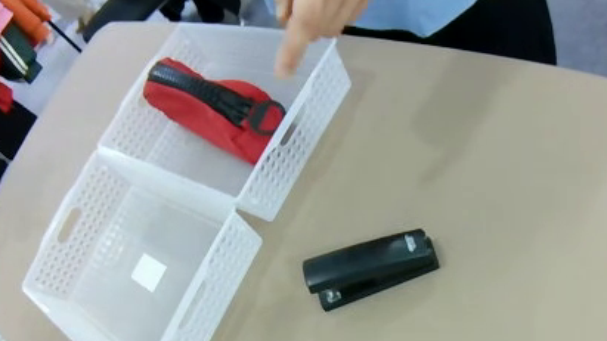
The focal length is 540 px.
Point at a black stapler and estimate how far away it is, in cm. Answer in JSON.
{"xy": [343, 276], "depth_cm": 46.4}
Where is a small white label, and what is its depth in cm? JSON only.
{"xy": [149, 270], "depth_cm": 61.8}
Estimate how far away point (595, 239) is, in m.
0.442
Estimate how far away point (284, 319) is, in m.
0.525
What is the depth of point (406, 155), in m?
0.547
